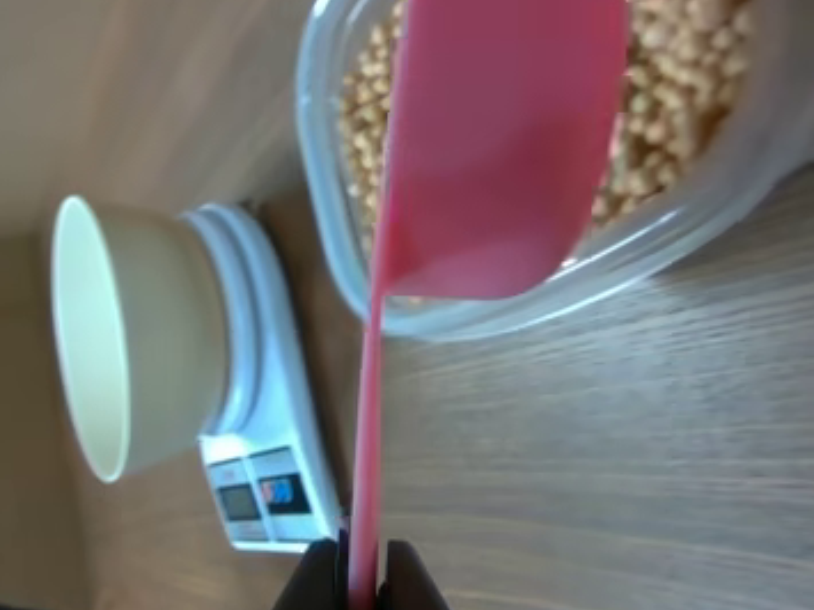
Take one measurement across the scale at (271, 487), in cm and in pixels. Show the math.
Real size ≈ 21.2 cm
Opposite edges: (204, 206), (287, 552)
Size in the image = √((287 − 204)² + (552 − 206)²) = 356 px
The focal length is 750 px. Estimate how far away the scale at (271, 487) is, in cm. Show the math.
Depth = focal length × real size / size in the image = 750 × 21.2 / 356 = 44.7 cm
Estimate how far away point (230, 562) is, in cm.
56.9
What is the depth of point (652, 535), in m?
0.24
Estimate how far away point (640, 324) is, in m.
0.23
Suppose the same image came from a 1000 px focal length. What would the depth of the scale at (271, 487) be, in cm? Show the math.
Depth = focal length × real size / size in the image = 1000 × 21.2 / 356 = 59.6 cm
